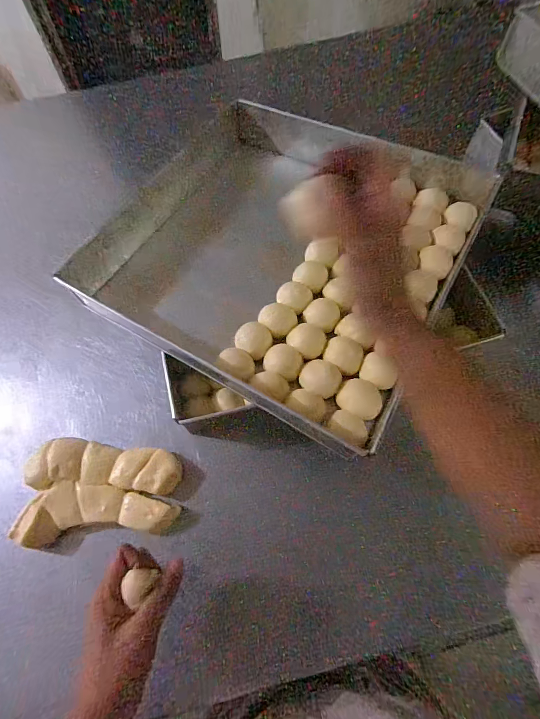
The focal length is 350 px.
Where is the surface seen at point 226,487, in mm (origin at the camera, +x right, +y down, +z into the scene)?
(-54, 152, 405)

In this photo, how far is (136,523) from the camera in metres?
0.375

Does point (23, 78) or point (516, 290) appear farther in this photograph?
point (23, 78)

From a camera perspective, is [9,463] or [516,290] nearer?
[9,463]

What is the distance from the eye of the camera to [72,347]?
0.499m

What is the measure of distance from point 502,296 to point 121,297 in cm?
61.7

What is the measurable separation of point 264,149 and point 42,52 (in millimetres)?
1937

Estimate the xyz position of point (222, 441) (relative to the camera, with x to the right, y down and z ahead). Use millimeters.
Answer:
(-61, 102, 425)

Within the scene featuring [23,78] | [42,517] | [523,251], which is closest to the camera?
[42,517]

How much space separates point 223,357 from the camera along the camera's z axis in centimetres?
39.0

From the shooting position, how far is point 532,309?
0.574 m

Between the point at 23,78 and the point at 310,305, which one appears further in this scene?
the point at 23,78

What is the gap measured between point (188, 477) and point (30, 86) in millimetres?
2284

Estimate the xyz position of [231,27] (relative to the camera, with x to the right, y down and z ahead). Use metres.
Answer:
(-0.125, -1.023, 1.067)

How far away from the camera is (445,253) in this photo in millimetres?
450

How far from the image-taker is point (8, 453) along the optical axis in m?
0.436

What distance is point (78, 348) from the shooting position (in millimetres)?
498

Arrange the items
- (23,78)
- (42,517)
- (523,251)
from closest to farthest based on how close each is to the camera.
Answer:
(42,517) → (523,251) → (23,78)

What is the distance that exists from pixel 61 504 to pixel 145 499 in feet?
0.319

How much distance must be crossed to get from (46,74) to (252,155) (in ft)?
6.318

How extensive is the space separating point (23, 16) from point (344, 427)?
2396mm

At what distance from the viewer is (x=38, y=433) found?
0.448 m

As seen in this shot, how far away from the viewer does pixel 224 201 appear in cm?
55.3
